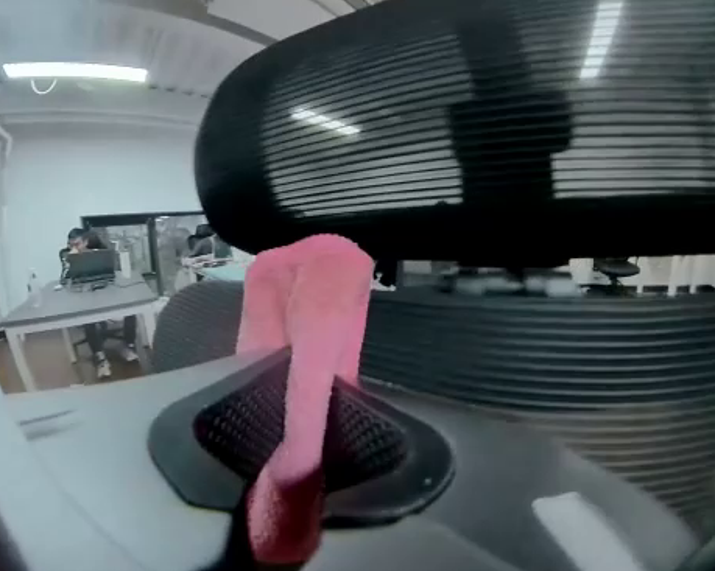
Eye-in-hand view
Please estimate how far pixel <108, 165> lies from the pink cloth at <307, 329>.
Estimated: 3.36 m.
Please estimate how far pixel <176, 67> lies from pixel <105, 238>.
Estimated: 2.19 m.
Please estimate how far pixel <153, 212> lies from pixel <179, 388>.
Estimated: 3.28 m.
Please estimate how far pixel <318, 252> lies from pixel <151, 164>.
Estimated: 3.34 m.
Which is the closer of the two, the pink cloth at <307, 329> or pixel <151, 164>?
That's the pink cloth at <307, 329>.
